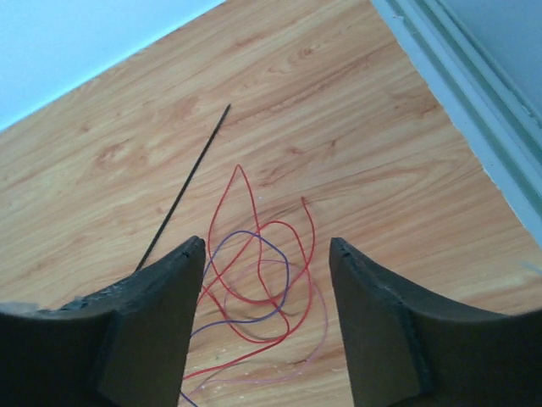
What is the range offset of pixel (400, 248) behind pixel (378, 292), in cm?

roughly 18.2 cm

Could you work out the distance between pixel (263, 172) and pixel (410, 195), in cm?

roughly 14.0 cm

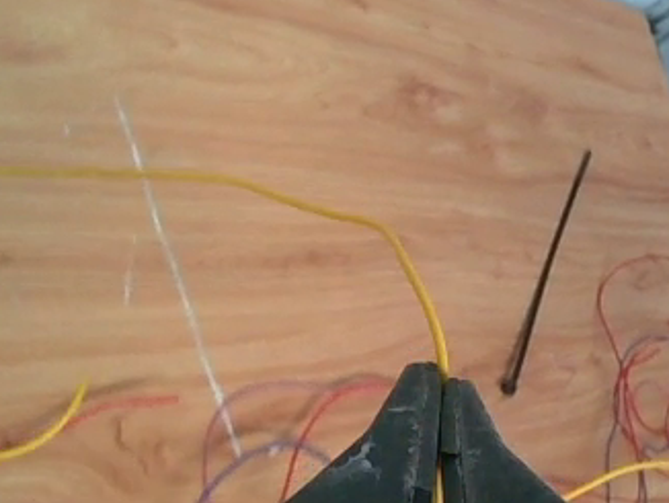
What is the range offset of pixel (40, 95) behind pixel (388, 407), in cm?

roughly 23.6 cm

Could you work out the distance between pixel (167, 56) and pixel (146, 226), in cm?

roughly 9.4 cm

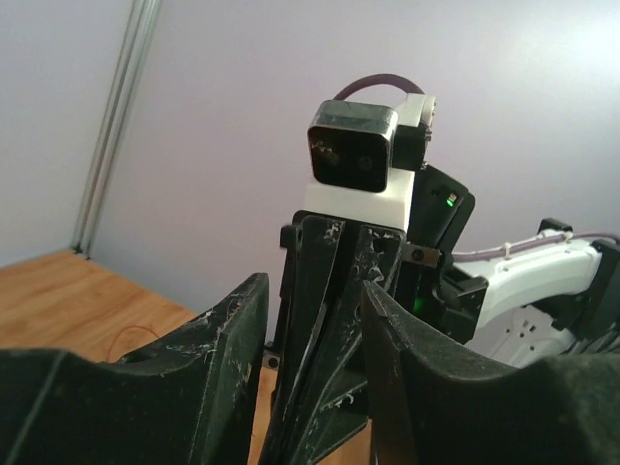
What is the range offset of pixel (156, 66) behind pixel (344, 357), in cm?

roughly 63.1 cm

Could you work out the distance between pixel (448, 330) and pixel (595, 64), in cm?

roughly 62.1 cm

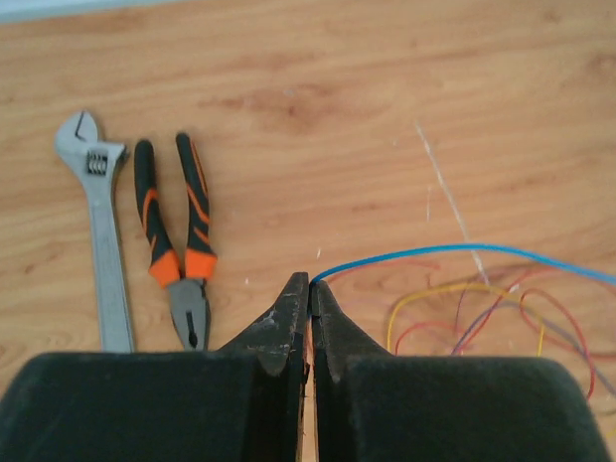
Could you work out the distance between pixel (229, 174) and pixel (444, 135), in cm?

roughly 20.2 cm

